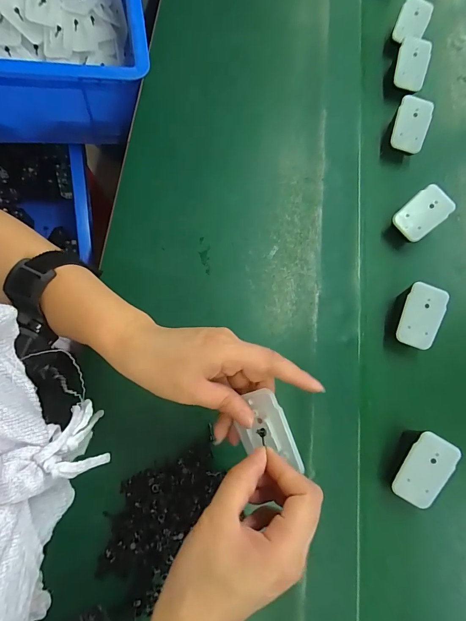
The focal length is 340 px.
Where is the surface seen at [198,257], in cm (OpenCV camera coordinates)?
(-4.0, -6.2, 39.3)

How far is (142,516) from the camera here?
30.9 cm

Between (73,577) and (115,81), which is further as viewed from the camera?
(115,81)

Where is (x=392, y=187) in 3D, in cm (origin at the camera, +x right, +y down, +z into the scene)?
(21.1, -16.3, 44.8)

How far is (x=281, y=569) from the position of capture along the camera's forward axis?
0.616ft

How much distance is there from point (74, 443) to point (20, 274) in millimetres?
143

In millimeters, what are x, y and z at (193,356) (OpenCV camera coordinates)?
(-28, 32, 237)

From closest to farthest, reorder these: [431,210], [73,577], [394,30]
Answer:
[73,577], [431,210], [394,30]

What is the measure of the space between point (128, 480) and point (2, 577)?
14.9cm

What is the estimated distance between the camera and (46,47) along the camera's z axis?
502mm

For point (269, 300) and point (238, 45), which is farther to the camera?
point (238, 45)

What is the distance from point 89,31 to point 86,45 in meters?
0.027

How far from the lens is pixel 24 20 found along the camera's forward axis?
0.478 meters

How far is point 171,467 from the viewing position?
327mm

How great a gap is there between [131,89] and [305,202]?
0.279m

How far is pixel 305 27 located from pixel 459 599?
28.15 inches

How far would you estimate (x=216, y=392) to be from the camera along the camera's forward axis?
250 mm

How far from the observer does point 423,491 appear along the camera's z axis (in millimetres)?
325

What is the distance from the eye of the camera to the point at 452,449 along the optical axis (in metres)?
0.324

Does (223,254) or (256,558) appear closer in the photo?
(256,558)

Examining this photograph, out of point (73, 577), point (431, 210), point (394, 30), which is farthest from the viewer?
point (394, 30)

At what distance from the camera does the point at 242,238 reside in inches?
15.87

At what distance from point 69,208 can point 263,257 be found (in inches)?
17.43
